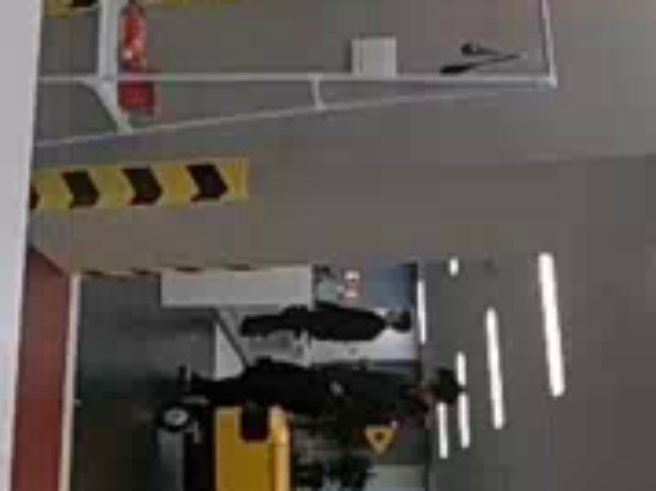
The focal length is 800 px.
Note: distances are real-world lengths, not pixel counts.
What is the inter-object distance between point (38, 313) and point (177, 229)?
0.614m

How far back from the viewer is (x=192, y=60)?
2394 millimetres

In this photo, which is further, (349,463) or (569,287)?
(349,463)

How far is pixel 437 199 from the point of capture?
8.064ft

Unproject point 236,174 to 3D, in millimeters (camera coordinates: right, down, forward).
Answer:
(-267, -202, 2278)

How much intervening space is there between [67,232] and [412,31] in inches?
48.12

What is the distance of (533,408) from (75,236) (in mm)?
5473

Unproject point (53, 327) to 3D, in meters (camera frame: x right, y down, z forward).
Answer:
(-1.015, 0.301, 2.811)

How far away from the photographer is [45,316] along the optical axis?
2757 mm

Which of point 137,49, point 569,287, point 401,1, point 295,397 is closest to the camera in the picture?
point 137,49

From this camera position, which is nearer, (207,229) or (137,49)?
(137,49)

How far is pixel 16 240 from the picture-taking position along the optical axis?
572 millimetres

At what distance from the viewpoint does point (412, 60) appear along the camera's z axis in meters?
2.369

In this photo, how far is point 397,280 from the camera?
11355 mm

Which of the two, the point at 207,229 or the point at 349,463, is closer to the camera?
the point at 207,229

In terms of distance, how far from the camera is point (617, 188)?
2.448 m

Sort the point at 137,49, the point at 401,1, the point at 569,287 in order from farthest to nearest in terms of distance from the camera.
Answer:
the point at 569,287 > the point at 401,1 > the point at 137,49

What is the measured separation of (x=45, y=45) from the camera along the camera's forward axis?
240.6 cm

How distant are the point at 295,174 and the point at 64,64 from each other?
31.69 inches

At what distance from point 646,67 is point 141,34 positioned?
52.98 inches

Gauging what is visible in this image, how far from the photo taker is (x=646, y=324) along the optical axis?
474.2 centimetres

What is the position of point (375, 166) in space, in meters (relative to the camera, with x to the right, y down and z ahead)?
(0.117, -0.212, 2.262)

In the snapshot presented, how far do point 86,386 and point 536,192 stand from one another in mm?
1896
